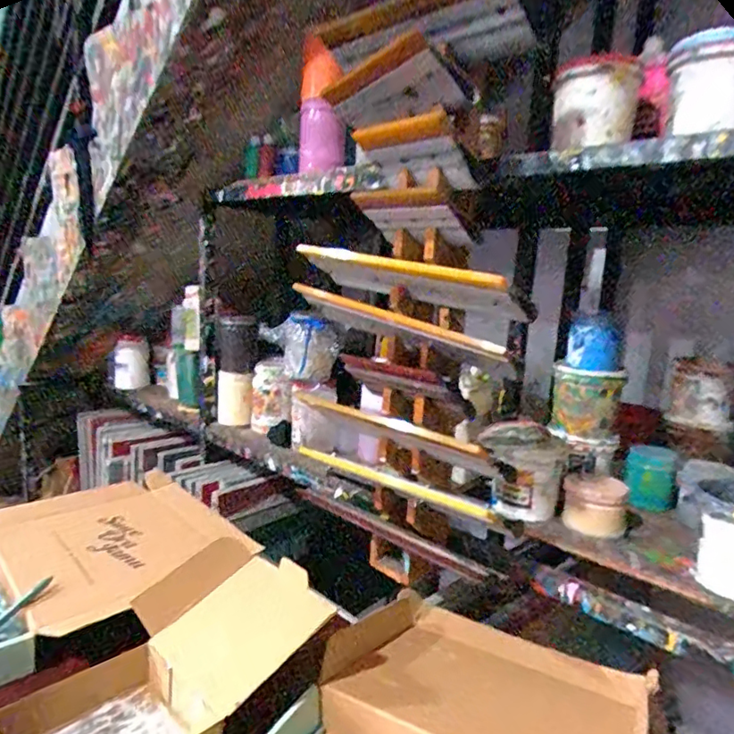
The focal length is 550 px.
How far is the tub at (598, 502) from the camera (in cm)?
87.2
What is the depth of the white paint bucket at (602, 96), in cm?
77.0
